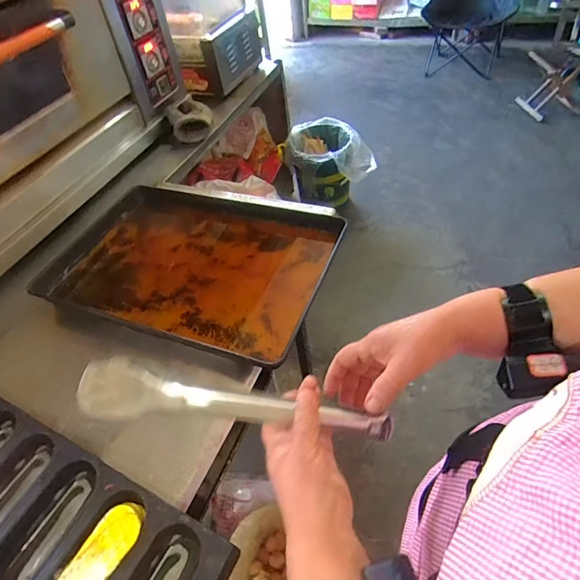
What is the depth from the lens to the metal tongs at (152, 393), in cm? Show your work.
Edge pixels: (76, 395), (390, 418)
True size parallel to the image plane: about 28.8 cm
Apparent size = sqrt((390 - 76)^2 + (418 - 395)^2) = 315 px
Focal length: about 420 px
Depth = focal length * true size / apparent size = 420 * 28.8 / 315 = 38.4 cm
